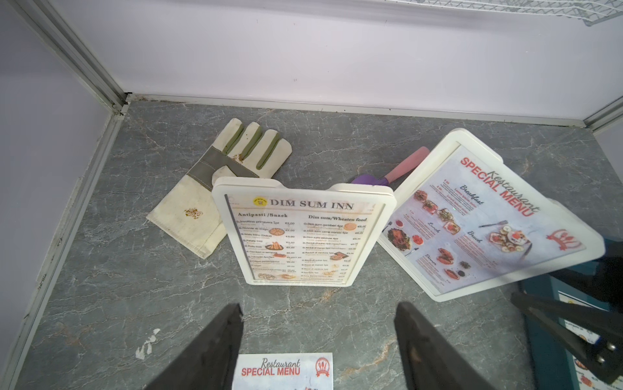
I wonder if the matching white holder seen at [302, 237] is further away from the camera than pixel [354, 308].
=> no
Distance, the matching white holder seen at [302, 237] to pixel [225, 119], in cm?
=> 34.8
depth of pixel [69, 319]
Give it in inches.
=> 12.4
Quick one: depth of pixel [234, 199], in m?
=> 0.199
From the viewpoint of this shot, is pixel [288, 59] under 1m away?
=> yes
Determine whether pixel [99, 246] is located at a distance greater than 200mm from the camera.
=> yes
